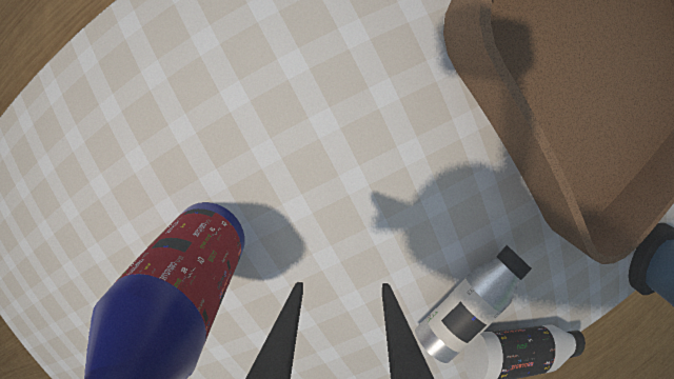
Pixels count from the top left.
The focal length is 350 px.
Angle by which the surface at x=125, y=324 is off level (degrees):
66
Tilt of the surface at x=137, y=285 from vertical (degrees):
0
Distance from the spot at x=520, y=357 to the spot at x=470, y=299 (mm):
91
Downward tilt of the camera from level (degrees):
73
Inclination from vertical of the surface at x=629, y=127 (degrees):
90
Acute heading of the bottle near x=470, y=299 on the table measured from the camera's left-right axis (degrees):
52
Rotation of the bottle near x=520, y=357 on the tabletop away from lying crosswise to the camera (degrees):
5
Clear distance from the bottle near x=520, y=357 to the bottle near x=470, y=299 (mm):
14
